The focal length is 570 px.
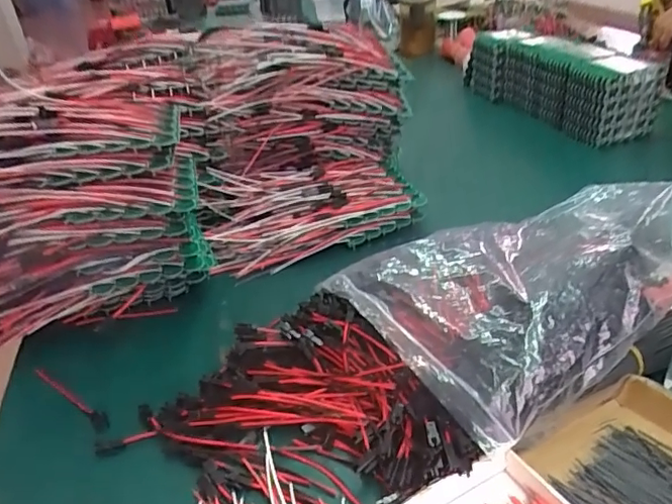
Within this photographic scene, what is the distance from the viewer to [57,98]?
52.7 cm

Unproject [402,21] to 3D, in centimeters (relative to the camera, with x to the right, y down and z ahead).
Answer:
(15.4, -51.5, 131.6)

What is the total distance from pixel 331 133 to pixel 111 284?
0.306 m

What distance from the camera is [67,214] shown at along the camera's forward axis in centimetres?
45.5

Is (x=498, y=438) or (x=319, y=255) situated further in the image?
(x=319, y=255)

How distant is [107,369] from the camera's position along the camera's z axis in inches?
18.16

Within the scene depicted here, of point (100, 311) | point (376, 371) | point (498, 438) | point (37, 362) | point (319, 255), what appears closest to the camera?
point (498, 438)

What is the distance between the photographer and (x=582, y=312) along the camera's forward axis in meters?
0.336

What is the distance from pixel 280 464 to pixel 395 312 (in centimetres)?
12.5

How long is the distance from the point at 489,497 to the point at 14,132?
441 millimetres

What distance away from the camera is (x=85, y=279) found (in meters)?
0.474

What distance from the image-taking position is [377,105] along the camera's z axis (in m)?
0.658

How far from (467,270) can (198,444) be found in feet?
0.722

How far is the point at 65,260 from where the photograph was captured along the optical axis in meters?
0.466

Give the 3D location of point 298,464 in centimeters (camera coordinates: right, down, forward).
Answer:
(-2.4, 13.7, 35.8)

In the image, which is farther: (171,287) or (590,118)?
(590,118)

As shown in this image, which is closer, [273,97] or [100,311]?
[100,311]

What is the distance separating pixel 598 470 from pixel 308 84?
47.7 centimetres

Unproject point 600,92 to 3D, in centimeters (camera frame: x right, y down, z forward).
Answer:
(34.6, -20.8, 73.3)

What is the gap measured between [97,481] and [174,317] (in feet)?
0.562

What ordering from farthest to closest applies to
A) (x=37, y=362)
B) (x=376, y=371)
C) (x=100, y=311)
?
(x=100, y=311)
(x=37, y=362)
(x=376, y=371)

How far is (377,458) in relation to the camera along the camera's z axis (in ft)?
1.095

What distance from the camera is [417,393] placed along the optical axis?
353 mm
